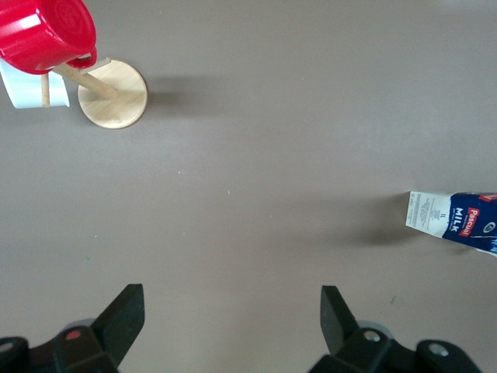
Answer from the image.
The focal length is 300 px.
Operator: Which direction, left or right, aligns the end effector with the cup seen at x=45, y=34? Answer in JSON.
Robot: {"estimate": "left"}
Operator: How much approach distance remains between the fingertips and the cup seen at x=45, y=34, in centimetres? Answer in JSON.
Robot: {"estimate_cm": 12.5}
